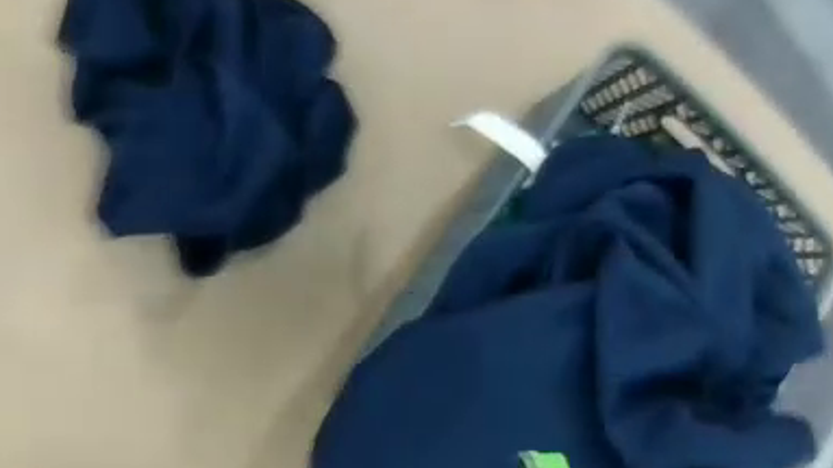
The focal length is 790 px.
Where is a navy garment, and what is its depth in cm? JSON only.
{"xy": [225, 120], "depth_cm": 44.5}
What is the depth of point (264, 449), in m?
0.543
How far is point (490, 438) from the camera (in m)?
0.335
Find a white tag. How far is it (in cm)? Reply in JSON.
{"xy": [505, 131], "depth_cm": 42.8}
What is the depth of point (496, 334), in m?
0.330
